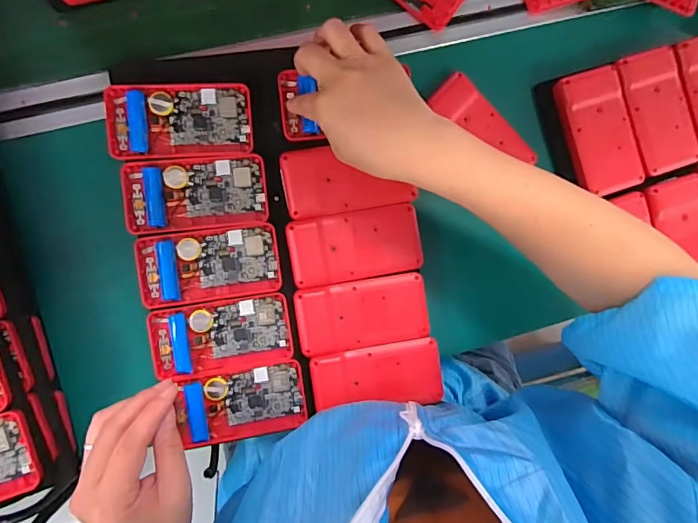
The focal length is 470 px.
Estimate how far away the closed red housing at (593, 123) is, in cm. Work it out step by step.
Opposite edges: (581, 72), (614, 193)
True span ≈ 12.5 cm
Span in pixels = √((614 - 581)² + (193 - 72)²) = 125 px
Distance = focal length × true span / span in pixels = 470 × 12.5 / 125 = 47.0 cm
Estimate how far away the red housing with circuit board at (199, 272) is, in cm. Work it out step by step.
Opposite edges: (137, 275), (278, 254)
True span ≈ 12.7 cm
Span in pixels = √((278 - 137)² + (275 - 254)²) = 143 px
Distance = focal length × true span / span in pixels = 470 × 12.7 / 143 = 41.7 cm
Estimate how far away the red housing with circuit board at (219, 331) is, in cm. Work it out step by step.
Opposite edges: (149, 346), (290, 322)
True span ≈ 12.7 cm
Span in pixels = √((290 - 149)² + (346 - 322)²) = 143 px
Distance = focal length × true span / span in pixels = 470 × 12.7 / 143 = 41.7 cm
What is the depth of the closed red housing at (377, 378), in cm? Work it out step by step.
Opposite edges: (312, 387), (440, 368)
True span ≈ 12.0 cm
Span in pixels = √((440 - 312)² + (387 - 368)²) = 129 px
Distance = focal length × true span / span in pixels = 470 × 12.0 / 129 = 43.7 cm
